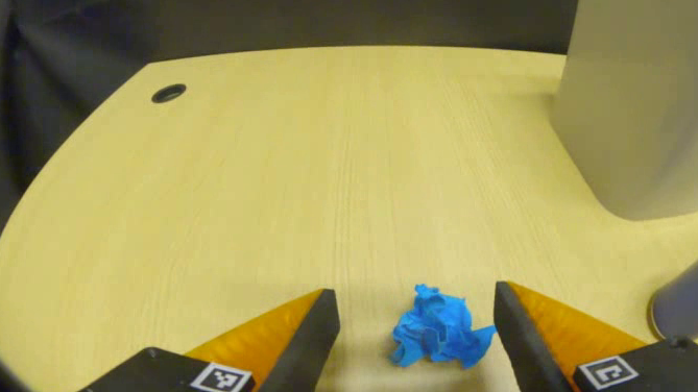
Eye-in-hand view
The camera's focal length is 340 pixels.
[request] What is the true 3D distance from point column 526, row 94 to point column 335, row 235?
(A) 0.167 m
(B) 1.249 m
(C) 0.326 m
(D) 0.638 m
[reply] C
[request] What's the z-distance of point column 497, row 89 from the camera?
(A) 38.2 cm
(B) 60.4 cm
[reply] A
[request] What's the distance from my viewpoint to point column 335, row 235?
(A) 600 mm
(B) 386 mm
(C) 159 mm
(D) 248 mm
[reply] D
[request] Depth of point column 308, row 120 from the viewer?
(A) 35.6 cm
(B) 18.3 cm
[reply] A
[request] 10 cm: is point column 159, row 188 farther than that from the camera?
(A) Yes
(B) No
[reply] A
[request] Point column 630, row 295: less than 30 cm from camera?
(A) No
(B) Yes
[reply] B
